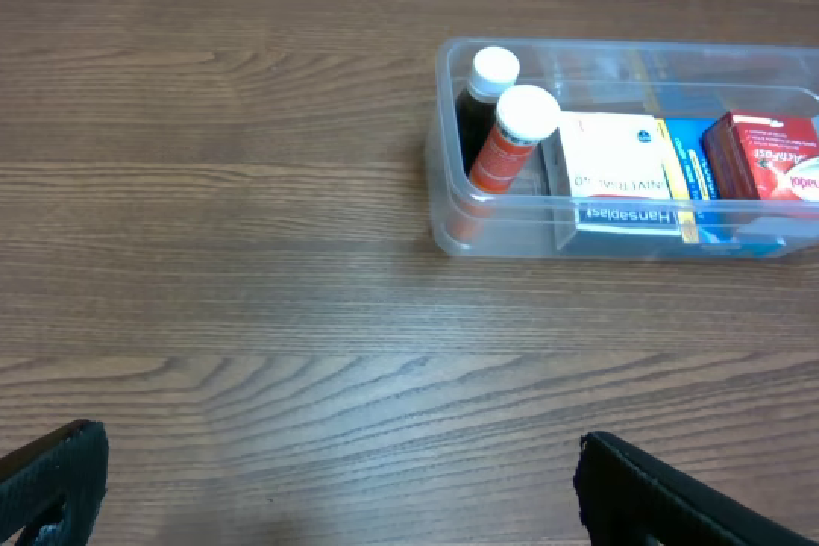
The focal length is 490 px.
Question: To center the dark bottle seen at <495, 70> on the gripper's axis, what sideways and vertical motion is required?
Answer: The alignment correction needed for the dark bottle seen at <495, 70> in the end effector's frame is 0.096 metres right and 0.052 metres up.

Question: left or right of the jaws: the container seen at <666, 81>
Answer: To reach the container seen at <666, 81>, the hand has to go right.

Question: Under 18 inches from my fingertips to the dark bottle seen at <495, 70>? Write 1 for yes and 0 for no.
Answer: 1

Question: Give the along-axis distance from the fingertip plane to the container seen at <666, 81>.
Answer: Looking down the gripper's axis, the fingertips are behind the container seen at <666, 81> by 0.325 metres.

